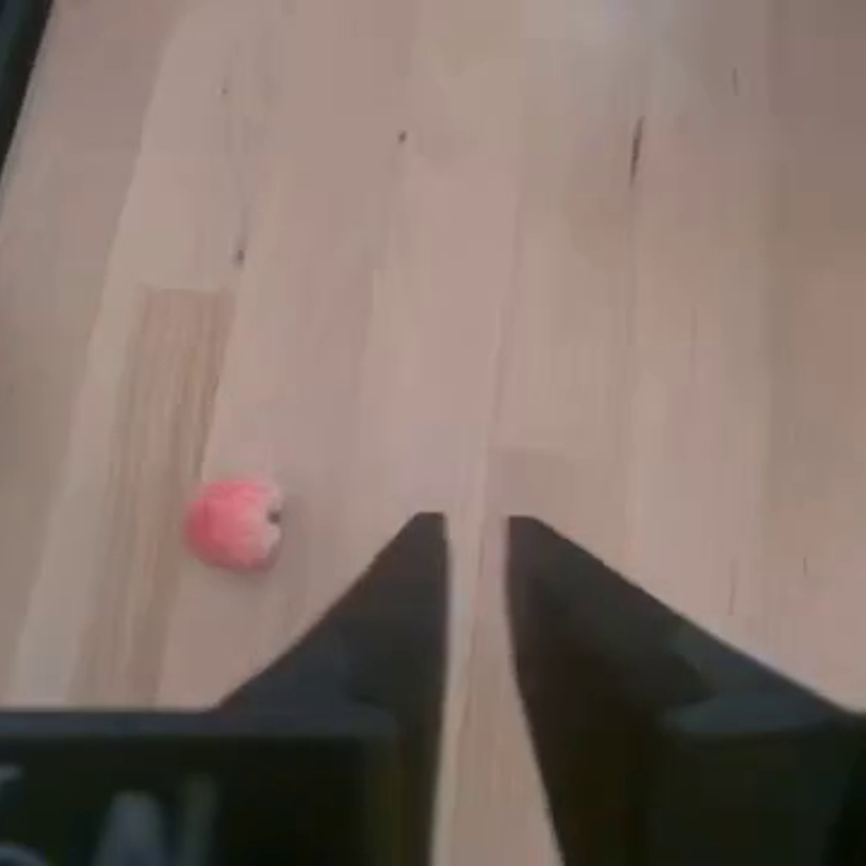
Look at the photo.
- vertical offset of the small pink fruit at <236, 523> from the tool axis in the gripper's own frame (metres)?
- 0.052 m down
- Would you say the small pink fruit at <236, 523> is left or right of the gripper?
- left
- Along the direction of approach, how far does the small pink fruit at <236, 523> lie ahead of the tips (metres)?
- 0.110 m
